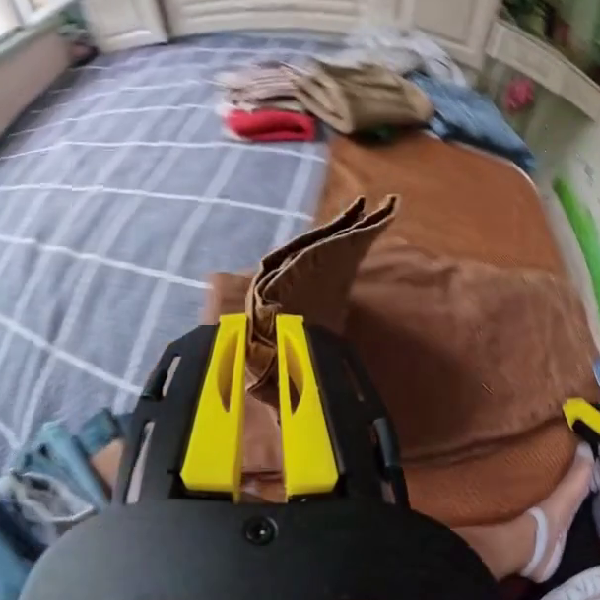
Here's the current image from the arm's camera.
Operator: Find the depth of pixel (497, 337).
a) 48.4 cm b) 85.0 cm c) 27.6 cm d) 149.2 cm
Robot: b)
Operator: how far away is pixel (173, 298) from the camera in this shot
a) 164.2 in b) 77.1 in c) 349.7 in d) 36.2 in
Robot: d)
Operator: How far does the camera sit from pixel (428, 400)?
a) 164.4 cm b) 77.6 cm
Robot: b)
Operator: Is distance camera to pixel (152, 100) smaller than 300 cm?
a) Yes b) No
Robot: a)
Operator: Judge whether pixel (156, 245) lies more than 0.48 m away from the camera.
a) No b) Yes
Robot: b)
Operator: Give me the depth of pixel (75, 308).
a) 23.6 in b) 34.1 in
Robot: b)
